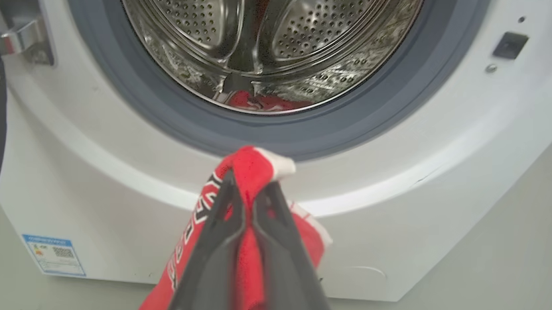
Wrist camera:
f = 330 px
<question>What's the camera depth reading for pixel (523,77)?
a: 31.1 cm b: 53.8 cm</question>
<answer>a</answer>
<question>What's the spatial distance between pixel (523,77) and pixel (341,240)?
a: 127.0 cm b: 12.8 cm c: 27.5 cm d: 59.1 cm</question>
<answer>c</answer>
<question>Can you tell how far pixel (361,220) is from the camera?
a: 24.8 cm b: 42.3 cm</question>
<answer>b</answer>
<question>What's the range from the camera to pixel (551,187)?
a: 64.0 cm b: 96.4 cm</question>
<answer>b</answer>
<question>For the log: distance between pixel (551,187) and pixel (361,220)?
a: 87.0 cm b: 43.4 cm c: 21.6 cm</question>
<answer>a</answer>
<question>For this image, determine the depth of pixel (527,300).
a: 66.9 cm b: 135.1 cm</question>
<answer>a</answer>
